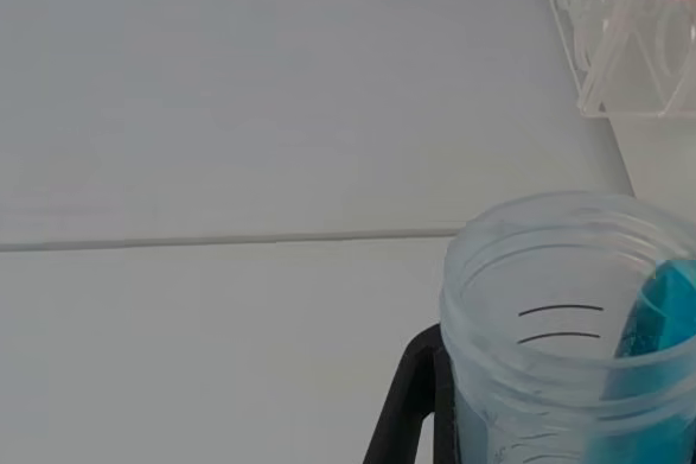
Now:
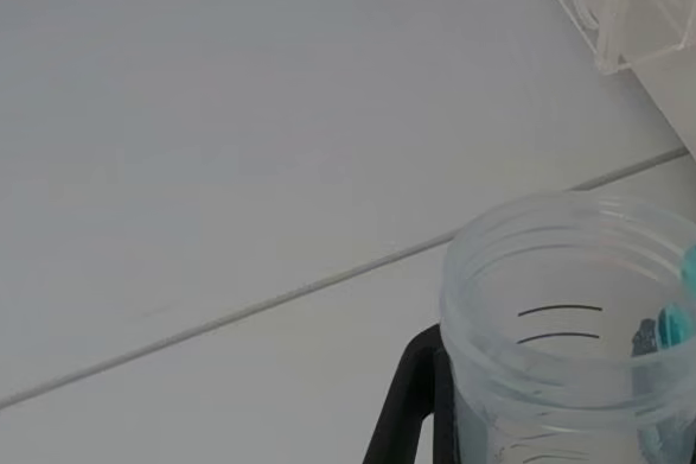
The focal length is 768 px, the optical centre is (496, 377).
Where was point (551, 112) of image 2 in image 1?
[529, 152]
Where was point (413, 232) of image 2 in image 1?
[360, 218]
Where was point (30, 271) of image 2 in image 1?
out of view
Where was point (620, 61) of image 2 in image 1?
[600, 108]
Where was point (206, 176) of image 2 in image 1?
[173, 101]
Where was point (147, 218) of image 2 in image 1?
[97, 121]
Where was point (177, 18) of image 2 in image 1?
out of view
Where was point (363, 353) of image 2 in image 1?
[272, 316]
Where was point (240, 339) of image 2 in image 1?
[150, 265]
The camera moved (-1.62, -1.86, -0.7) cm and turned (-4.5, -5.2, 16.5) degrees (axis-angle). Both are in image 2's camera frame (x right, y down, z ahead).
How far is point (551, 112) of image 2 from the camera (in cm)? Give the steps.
Same point in image 1: (529, 152)
Lens distortion: small
With the camera's turn undone = (529, 152) rotated by (4.5, 5.2, -16.5) degrees = (524, 74)
Disparity in y = 74 - 112 = -38 px
Pixels from centre = 74 - 377 = -303 px
Depth = (focal length * move down - pixels from centre * move ahead) / disparity = (768 * (-1.86) - (-303) * (-0.7)) / (-38) = (-1428.48 - 212.1) / (-38) = -1640.58 / (-38) = 43.2 cm
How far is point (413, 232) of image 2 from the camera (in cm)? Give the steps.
Same point in image 1: (360, 218)
Lens distortion: small
With the camera's turn undone = (360, 218) rotated by (4.5, 5.2, -16.5) degrees = (380, 193)
Disparity in y = 193 - 232 = -39 px
Pixels from centre = 193 - 377 = -184 px
Depth = (focal length * move down - pixels from centre * move ahead) / disparity = (768 * (-1.86) - (-184) * (-0.7)) / (-39) = (-1428.48 - 128.8) / (-39) = -1557.28 / (-39) = 39.9 cm
